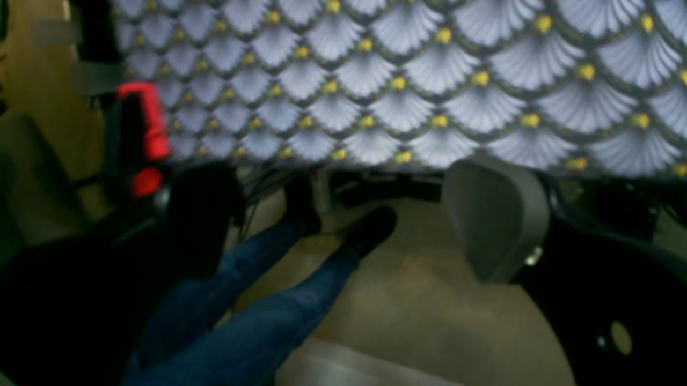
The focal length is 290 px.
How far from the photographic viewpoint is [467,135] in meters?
0.147

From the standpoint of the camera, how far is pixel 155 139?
23.0 centimetres

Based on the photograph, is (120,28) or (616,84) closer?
(616,84)

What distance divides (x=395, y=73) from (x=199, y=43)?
0.448ft

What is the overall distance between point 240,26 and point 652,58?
20.3cm

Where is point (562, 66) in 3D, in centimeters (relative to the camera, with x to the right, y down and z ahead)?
(9.1, -5.6, 12.4)

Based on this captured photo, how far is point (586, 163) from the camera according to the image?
131mm

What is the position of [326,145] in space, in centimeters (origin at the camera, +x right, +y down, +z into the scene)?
(-1.4, -3.2, 18.1)

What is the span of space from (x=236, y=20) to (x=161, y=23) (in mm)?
69

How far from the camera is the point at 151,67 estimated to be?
21.9cm

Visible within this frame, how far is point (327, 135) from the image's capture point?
0.179 m

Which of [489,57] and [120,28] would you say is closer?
[489,57]

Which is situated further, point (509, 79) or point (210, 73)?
point (210, 73)

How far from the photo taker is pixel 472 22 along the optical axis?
0.431 feet

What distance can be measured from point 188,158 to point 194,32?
0.093 metres

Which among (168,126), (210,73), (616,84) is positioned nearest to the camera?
(616,84)

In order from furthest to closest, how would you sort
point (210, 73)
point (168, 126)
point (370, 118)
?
point (168, 126) > point (210, 73) > point (370, 118)

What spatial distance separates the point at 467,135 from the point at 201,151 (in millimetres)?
192

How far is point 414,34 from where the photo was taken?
14.2 cm

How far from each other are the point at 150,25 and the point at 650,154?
30.3cm

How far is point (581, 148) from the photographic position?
13.0 cm

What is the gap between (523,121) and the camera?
13.6 centimetres

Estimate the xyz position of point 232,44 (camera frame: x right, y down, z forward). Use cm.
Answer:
(-7.4, -9.6, 18.4)
